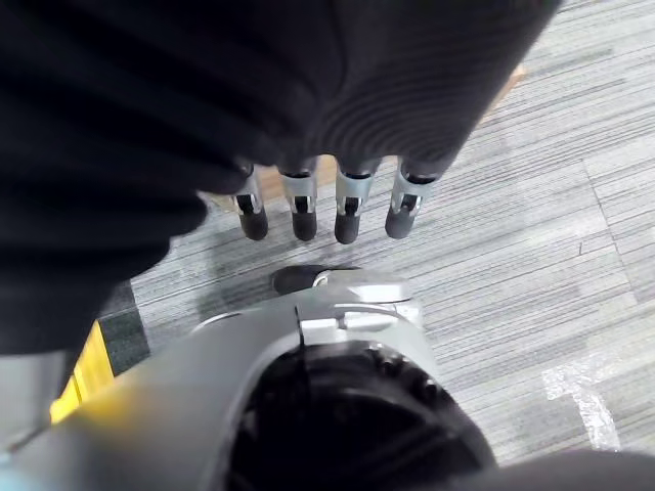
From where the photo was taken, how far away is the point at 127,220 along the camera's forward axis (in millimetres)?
79

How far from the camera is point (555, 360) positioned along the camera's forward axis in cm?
63.1

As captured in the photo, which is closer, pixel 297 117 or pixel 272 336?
pixel 297 117

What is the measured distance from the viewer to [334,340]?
0.16m

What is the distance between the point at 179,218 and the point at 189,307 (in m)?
0.57

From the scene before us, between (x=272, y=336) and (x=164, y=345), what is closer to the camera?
(x=272, y=336)

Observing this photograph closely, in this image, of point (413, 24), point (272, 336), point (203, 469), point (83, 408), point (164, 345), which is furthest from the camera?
point (164, 345)

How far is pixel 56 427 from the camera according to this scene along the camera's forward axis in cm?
11.4

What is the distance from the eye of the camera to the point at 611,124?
0.65 meters

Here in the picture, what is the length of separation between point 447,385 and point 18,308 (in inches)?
26.73

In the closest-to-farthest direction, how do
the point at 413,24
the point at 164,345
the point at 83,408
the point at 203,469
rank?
the point at 413,24, the point at 203,469, the point at 83,408, the point at 164,345

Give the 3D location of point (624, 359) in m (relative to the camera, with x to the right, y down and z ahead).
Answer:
(0.614, 0.193, 0.629)

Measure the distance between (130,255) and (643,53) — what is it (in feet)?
3.39

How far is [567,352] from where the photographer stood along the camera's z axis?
631mm

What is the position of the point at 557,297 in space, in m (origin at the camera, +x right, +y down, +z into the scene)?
(0.482, 0.071, 0.637)

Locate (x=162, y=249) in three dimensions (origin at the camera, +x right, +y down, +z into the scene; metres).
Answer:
(-0.047, -0.004, 0.102)

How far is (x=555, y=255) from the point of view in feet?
2.10

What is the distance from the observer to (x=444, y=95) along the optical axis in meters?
0.08

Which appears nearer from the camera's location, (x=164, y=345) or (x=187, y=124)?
(x=187, y=124)

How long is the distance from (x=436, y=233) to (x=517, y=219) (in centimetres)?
16.3

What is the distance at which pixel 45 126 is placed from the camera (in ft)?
0.21

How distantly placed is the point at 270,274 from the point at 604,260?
0.66 m

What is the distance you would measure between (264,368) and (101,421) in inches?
2.30
